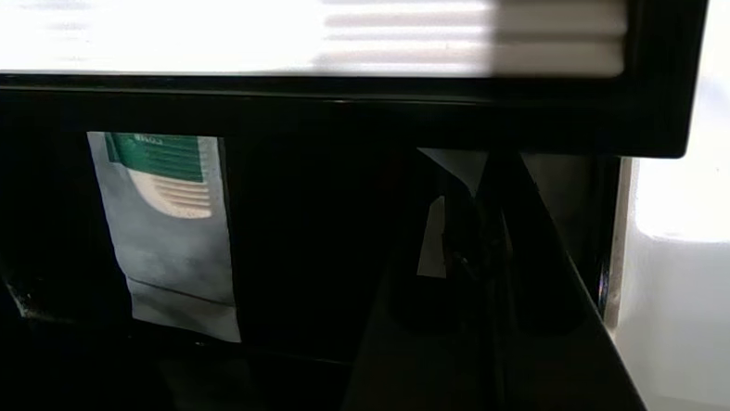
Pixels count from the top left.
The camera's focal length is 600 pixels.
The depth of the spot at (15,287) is 23.2 cm.
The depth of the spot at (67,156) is 19.0 cm.
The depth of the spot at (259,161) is 17.0 cm.
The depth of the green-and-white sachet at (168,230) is 18.6 cm.
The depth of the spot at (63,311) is 23.0 cm.
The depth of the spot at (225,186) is 17.5 cm.
